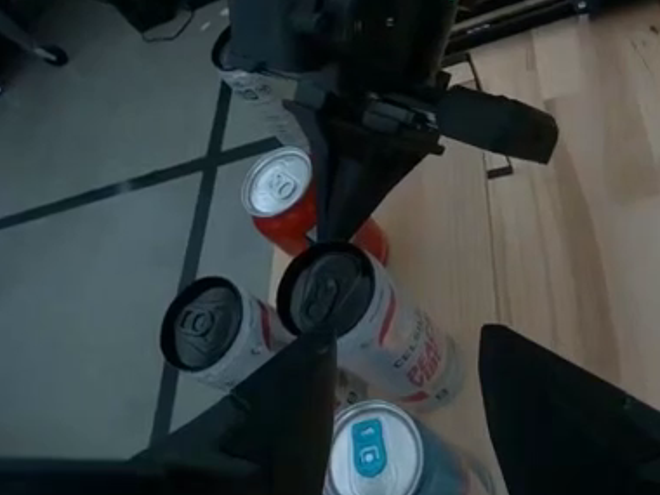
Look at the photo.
Query: If the image is turned a quarter turn counterclockwise, does the red can near (278, 188) end up lower or higher than the silver can near (405, 481)?
[A] lower
[B] higher
Result: [A] lower
Query: In image coordinates where x increases rightward, what sign, positive or negative, does the horizontal displacement from the red can near (278, 188) to the silver can near (405, 481) have?
[A] positive
[B] negative
Result: [A] positive
Query: If depth keying removed only the more distant of the silver can near (405, 481) and the red can near (278, 188), would the red can near (278, 188) stay in the picture?
[A] no
[B] yes
Result: [A] no
